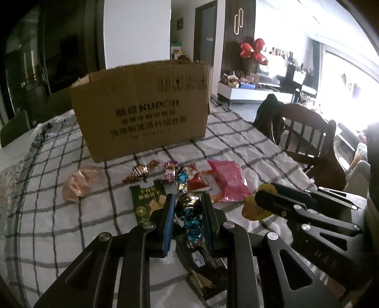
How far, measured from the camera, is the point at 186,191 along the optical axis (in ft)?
0.421

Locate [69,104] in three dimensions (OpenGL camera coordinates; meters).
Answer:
(-0.566, 0.270, -0.484)

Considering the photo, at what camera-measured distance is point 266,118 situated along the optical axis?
1.345ft

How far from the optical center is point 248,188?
201mm

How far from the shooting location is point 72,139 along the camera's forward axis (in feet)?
0.980

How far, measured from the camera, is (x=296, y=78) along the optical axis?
89.70 inches

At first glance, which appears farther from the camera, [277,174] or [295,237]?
[277,174]

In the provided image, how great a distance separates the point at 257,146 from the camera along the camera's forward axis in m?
0.287

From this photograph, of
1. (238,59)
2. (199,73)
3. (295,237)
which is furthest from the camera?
(238,59)

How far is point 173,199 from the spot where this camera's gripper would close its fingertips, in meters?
0.022

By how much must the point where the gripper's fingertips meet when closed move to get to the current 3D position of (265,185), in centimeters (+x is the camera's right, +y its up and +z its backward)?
(8.5, 0.8, -1.1)

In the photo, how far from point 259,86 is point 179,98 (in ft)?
9.054

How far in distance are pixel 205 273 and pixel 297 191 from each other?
0.409ft

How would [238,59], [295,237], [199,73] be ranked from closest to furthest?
[295,237], [199,73], [238,59]

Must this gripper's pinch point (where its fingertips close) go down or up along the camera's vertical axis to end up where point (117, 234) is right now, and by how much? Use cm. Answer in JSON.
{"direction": "down", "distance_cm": 5.6}

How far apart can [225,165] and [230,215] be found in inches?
2.85

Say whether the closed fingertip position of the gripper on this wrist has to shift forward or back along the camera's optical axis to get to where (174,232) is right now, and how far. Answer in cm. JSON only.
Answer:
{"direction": "forward", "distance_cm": 2.3}

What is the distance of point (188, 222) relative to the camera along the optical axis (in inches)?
4.31

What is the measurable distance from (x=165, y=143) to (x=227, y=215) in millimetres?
169

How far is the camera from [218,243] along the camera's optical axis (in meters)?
0.069

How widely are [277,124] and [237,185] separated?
0.371m

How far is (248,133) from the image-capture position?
325mm

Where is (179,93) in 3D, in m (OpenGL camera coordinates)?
(-0.013, 0.107, -0.213)

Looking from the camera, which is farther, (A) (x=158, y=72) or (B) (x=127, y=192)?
(B) (x=127, y=192)

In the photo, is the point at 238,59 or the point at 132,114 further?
the point at 238,59

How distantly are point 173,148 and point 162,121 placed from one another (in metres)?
0.059

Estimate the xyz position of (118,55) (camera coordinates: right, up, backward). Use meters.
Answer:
(-0.602, 0.913, -0.904)
